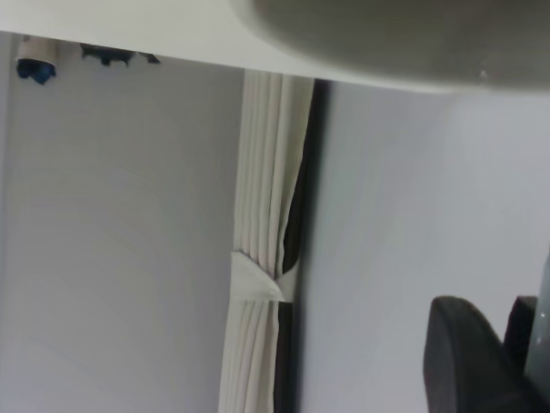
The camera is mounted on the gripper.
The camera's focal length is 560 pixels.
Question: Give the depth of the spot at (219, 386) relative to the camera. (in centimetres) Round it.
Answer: It's roughly 149 centimetres from the lens.

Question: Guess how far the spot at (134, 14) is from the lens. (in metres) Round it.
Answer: Depth: 0.44 metres.

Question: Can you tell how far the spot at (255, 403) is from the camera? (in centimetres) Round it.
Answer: About 124 centimetres from the camera.

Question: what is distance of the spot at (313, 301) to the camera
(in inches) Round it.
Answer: Estimated at 46 inches.

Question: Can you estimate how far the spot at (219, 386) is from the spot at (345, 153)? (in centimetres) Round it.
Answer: approx 79 centimetres

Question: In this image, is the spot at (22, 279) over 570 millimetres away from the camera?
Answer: Yes.

